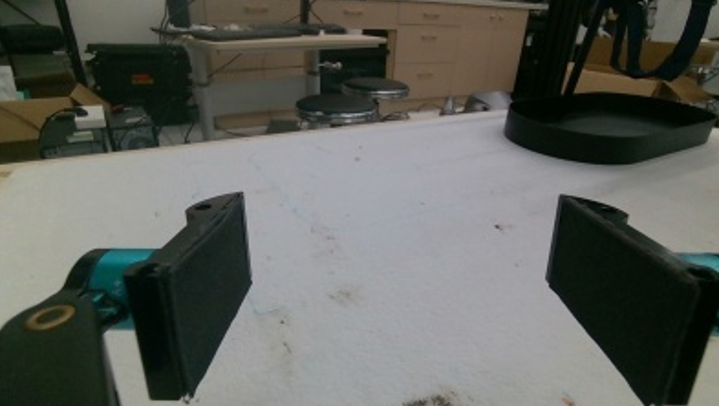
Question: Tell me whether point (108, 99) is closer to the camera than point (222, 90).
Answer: no

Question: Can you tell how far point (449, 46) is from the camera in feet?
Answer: approximately 8.2 feet

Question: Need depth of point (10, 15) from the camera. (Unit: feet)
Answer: approximately 7.1 feet

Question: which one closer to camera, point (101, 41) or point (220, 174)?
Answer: point (220, 174)

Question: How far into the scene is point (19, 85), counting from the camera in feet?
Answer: approximately 6.9 feet

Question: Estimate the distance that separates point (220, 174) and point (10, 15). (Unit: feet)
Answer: approximately 9.0 feet

